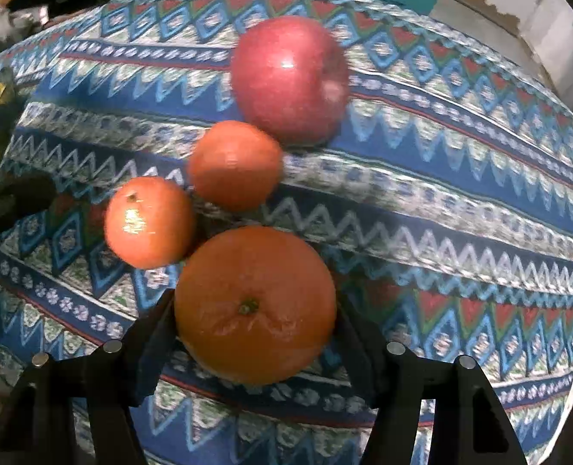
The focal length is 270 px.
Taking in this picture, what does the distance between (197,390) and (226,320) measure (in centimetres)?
7.0

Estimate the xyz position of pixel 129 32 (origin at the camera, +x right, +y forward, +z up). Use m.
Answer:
(-0.134, 0.155, 0.182)

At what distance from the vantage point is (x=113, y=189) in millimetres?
137

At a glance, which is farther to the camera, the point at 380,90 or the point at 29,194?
the point at 380,90

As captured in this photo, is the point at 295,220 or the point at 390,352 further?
the point at 295,220

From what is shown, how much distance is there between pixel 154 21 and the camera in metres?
0.158

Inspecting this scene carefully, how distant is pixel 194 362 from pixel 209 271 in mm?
66

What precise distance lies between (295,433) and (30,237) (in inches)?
8.10

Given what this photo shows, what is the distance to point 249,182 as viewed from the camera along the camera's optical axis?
110mm

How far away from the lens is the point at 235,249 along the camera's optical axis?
88mm

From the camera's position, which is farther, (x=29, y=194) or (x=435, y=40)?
(x=435, y=40)

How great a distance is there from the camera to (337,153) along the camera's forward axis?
152mm

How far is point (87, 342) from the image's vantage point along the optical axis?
11.4 centimetres

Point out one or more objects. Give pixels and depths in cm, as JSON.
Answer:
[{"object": "big red apple", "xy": [291, 78], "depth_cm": 10.1}, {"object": "patterned tablecloth", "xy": [437, 190], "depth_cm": 14.9}, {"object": "large orange", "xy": [252, 302], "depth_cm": 7.8}]

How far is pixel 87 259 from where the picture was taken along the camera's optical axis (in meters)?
0.126

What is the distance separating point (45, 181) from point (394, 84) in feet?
0.691

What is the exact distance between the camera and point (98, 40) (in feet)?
0.474

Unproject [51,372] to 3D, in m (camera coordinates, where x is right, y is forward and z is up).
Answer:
(-0.068, 0.047, -0.043)
